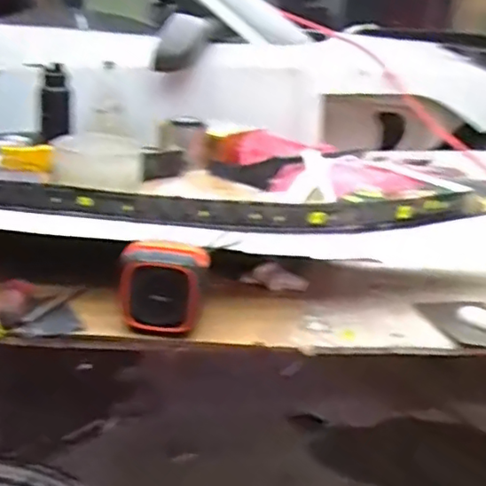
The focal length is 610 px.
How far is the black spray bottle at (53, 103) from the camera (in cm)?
164.3
